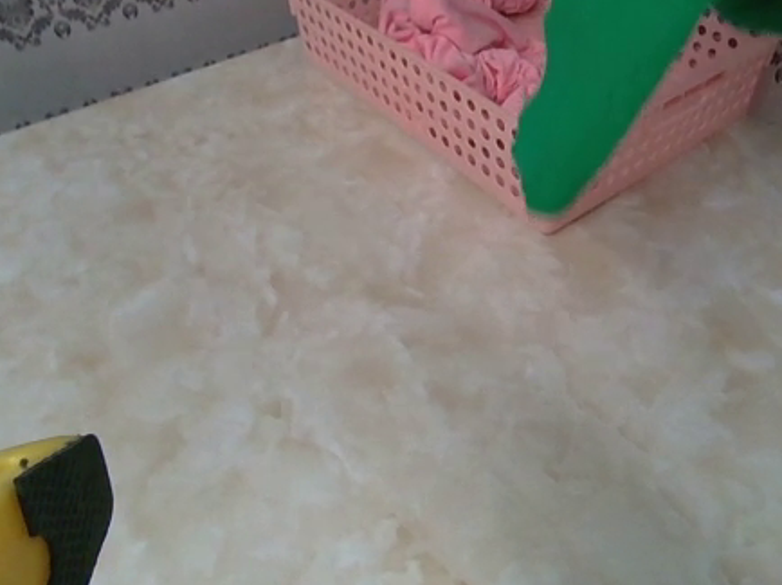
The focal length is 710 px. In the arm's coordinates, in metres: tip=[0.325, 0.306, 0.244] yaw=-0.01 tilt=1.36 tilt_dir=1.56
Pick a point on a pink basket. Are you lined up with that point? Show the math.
Pink basket: at (420, 71)
Going straight down, the gripper lands: below the image
Offset right in the image ≈ -0.024 m
Offset up in the image ≈ 0.403 m
Image right, in the arm's axes = (cos(yaw), sin(yaw)) = (cos(-0.01), sin(-0.01)) = (1.000, -0.010)
Image up, in the arm's axes = (-sin(yaw), cos(yaw)) = (0.010, 1.000)
Move = offset right · image right + offset up · image up = -0.024 · (1.000, -0.010) + 0.403 · (0.010, 1.000) = (-0.020, 0.403) m
Target = tip + move = (0.325, 0.306) + (-0.020, 0.403) = (0.305, 0.709) m
Distance to move = √((-0.020)² + 0.403²) = 0.403 m
Lined up (within 0.02 m)? 0.403 ≥ 0.02, so no
